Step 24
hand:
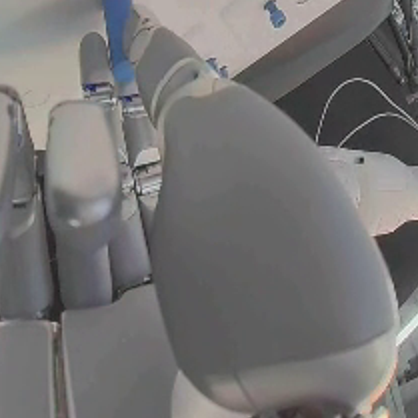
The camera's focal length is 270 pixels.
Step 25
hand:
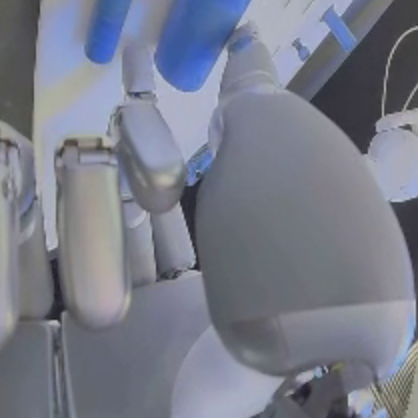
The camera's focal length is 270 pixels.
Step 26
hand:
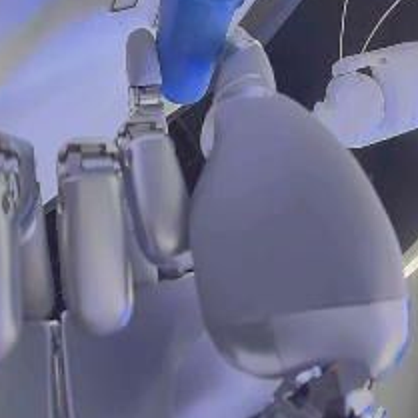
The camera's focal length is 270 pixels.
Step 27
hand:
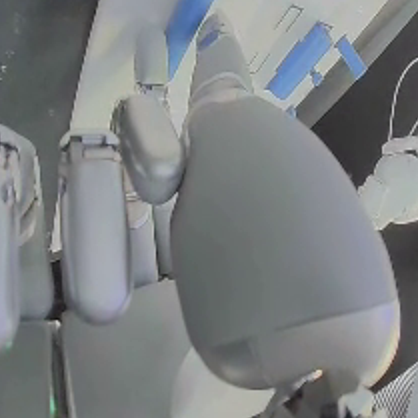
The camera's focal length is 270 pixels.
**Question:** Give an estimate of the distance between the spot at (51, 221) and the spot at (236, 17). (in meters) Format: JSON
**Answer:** {"answer_m": 0.216}

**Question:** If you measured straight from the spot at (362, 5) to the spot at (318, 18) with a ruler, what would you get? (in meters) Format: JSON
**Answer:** {"answer_m": 0.100}

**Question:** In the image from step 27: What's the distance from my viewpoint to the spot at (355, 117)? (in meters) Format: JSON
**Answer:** {"answer_m": 0.752}

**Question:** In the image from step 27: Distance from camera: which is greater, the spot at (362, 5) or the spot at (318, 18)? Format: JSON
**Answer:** {"answer": "spot at (362, 5)"}

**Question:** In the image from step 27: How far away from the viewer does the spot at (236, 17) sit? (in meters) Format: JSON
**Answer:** {"answer_m": 0.144}

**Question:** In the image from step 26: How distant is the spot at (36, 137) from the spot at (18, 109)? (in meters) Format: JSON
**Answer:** {"answer_m": 0.044}

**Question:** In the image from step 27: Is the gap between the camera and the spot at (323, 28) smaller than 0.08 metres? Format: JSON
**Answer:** {"answer": false}

